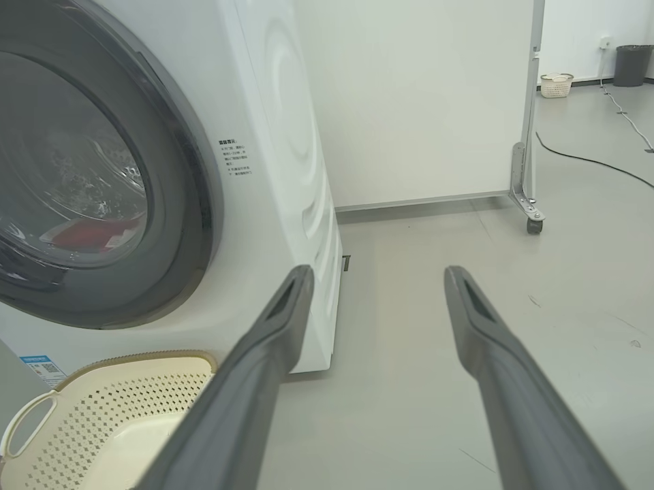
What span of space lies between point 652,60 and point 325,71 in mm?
2841

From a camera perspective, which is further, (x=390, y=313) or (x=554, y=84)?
(x=554, y=84)

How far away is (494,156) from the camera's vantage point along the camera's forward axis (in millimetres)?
1000

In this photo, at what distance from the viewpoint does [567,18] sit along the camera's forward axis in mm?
2336

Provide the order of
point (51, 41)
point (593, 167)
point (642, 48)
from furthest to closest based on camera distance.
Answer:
point (642, 48) → point (593, 167) → point (51, 41)

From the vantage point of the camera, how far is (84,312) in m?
0.531

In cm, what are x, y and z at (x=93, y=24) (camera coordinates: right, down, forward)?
(-22.4, -21.3, 35.7)

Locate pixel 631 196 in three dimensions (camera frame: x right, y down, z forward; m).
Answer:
(1.015, -0.168, 1.025)

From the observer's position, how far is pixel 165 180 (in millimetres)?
434

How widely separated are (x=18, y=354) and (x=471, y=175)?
117.5 cm

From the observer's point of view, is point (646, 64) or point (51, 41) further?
point (646, 64)

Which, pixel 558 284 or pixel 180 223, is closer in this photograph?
pixel 180 223

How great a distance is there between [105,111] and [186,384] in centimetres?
44.9

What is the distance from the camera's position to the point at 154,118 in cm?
39.0

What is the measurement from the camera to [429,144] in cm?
99.5

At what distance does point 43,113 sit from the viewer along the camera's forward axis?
0.482 metres

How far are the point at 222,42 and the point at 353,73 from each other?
614mm

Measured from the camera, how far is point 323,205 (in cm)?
72.0

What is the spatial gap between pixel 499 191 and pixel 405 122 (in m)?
0.385

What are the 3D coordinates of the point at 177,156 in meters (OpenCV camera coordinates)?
(-0.167, -0.099, 0.407)

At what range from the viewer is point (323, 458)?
0.521 metres

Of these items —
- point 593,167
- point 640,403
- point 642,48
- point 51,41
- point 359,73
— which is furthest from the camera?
point 642,48

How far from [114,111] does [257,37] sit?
0.191 metres
